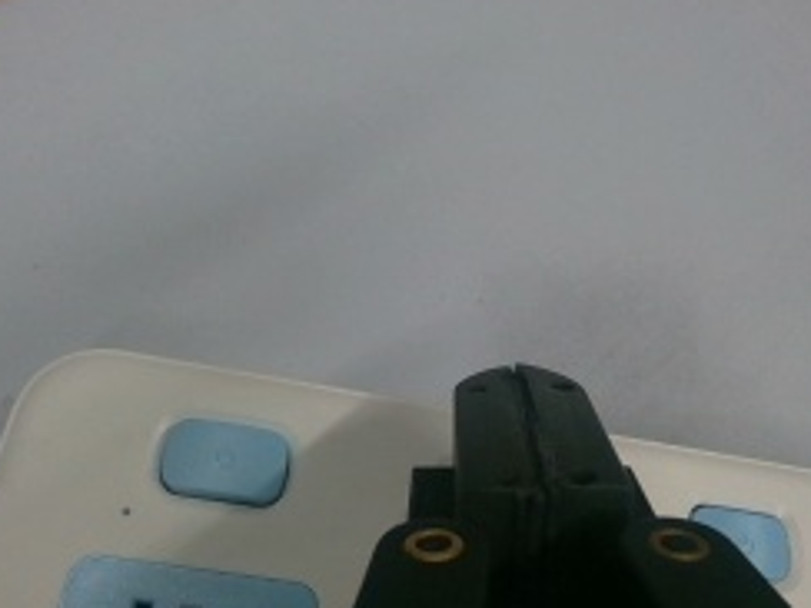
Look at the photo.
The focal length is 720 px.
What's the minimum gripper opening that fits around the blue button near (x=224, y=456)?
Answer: 12 millimeters
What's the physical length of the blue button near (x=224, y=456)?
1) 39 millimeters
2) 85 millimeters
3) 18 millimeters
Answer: 3
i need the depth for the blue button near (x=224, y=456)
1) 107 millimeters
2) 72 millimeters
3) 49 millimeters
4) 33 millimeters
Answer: 1
